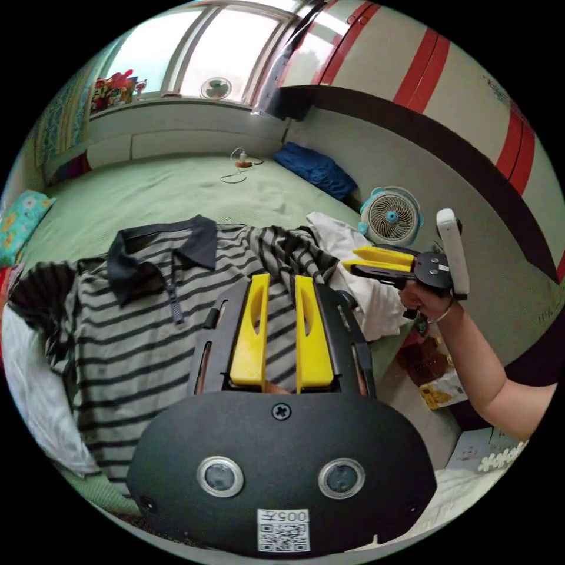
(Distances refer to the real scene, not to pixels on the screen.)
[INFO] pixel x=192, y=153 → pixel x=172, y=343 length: 1.737 meters
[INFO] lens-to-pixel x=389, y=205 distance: 0.770 meters
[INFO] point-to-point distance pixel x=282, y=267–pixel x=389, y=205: 0.814 meters
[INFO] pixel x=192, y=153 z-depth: 1.107 meters
